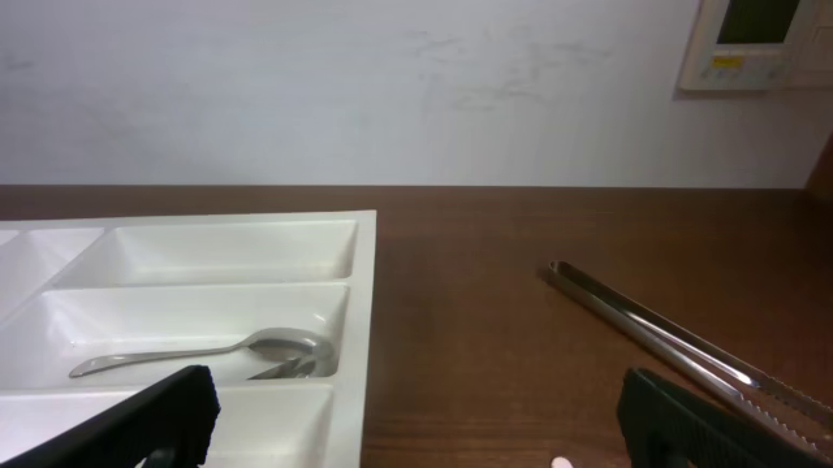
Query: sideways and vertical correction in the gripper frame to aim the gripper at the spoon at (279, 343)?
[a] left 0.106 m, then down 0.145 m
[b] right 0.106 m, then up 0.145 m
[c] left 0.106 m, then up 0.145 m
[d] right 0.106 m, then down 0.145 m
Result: [a] left 0.106 m, then down 0.145 m
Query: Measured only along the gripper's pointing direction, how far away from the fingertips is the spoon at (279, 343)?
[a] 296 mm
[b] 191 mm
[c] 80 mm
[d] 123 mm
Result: [b] 191 mm
